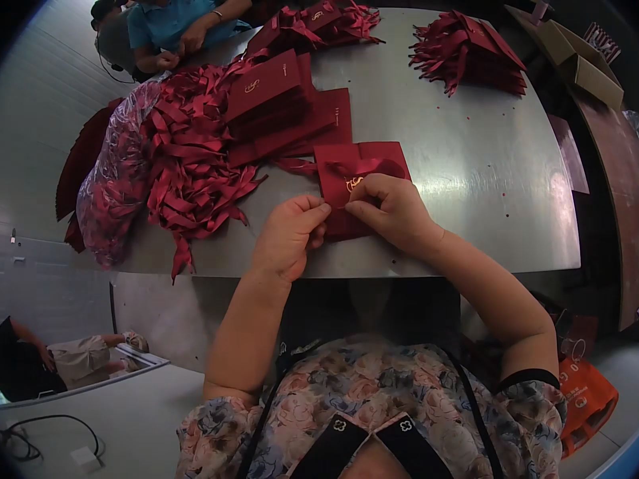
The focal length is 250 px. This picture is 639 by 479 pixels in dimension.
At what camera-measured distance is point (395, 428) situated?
7.37 inches

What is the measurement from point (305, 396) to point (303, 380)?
29mm

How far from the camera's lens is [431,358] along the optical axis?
0.980 ft

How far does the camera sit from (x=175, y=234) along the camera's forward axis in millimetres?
407

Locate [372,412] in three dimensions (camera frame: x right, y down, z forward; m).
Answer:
(0.061, 0.199, 0.227)

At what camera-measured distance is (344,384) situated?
0.28 meters

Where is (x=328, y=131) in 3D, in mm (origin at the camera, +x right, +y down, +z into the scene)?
(13, -176, 374)

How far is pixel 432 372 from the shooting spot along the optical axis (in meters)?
0.27

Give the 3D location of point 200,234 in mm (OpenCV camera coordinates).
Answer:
(-203, -10, 386)

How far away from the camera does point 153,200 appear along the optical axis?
386mm

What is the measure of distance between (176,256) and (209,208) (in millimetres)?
116

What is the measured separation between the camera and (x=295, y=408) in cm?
22.2

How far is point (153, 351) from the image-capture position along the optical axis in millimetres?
1414

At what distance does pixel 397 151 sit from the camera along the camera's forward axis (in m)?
0.35
